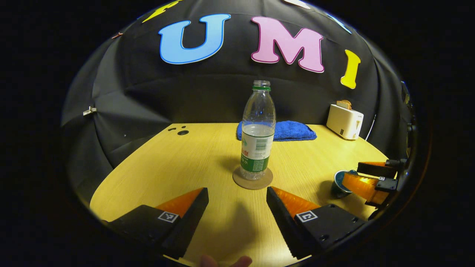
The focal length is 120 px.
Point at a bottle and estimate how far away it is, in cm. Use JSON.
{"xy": [259, 109], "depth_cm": 18.3}
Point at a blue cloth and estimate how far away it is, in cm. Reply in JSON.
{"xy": [292, 131], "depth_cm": 42.1}
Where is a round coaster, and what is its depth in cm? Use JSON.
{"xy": [256, 184], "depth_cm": 23.3}
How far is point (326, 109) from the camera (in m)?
0.52
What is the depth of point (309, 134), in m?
0.41
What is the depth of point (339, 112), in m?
0.43
